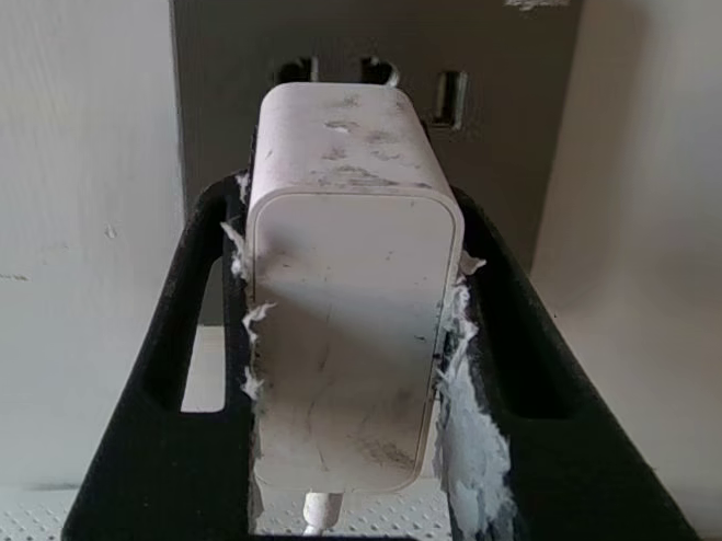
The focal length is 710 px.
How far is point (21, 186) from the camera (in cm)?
17.4
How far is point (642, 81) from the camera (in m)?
0.163
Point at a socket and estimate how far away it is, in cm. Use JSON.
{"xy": [526, 112], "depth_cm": 15.9}
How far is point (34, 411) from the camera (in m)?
0.206
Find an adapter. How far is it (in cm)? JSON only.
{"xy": [352, 286], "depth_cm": 9.9}
